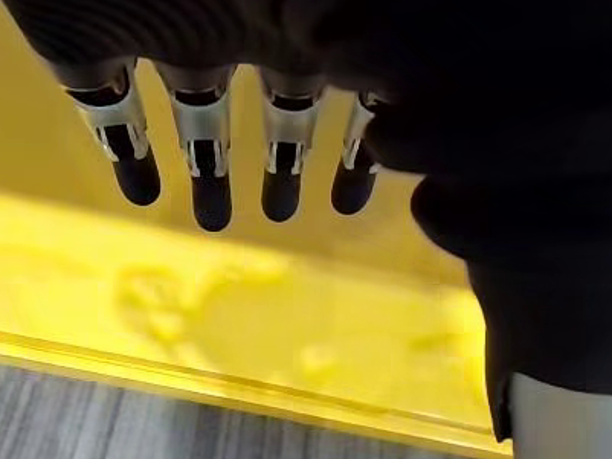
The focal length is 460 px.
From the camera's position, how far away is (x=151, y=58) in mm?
85

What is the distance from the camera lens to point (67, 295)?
0.386 metres

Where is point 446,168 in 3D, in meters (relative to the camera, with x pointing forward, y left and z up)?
(0.065, -0.019, 0.008)

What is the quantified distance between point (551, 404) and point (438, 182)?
0.054 m

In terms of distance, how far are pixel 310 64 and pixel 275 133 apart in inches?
2.52

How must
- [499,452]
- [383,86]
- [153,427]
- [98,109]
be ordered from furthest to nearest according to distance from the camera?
1. [153,427]
2. [499,452]
3. [98,109]
4. [383,86]

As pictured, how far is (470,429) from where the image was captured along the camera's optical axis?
1.200ft

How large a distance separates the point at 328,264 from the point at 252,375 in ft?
0.396

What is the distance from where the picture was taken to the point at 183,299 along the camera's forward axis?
0.393 meters

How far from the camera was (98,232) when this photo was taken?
1.362 ft

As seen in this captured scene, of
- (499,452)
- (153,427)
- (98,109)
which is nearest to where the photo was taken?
(98,109)

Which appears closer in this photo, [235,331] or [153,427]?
[235,331]

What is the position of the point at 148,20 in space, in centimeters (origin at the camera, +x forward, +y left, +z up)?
(7.3, 2.4, 3.1)

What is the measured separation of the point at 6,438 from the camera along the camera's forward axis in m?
0.503

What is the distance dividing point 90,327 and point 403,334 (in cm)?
26.4

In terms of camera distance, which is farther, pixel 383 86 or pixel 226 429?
pixel 226 429

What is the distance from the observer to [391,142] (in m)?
0.069

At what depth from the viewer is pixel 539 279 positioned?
6.5 cm

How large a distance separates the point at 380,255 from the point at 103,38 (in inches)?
14.50

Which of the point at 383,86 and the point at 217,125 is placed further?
the point at 217,125

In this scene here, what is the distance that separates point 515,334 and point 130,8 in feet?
0.256

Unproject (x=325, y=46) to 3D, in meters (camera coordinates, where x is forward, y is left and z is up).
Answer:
(0.064, -0.003, 0.024)

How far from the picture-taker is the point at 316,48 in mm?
66
